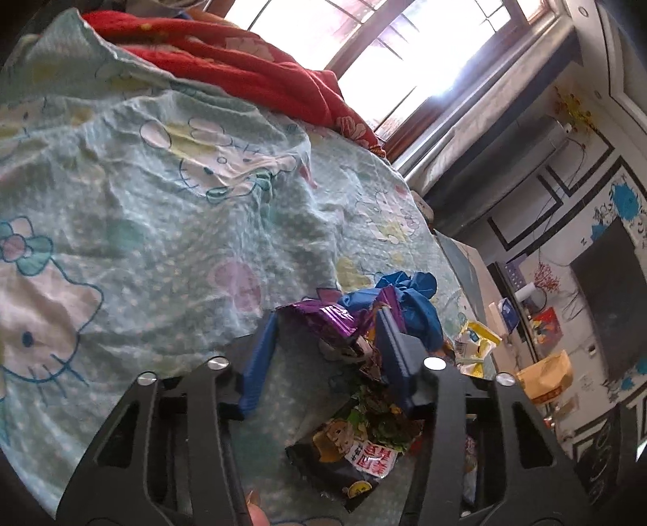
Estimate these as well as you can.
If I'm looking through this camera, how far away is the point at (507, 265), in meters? ~1.850 m
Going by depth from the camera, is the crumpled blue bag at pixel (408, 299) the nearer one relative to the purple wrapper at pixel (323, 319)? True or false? false
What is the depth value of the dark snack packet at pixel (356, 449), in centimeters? ~9.0 cm
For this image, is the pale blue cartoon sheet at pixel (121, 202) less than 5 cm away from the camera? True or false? false
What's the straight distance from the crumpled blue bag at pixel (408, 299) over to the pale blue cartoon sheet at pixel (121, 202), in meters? ~0.180 m
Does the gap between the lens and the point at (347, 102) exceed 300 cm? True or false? false
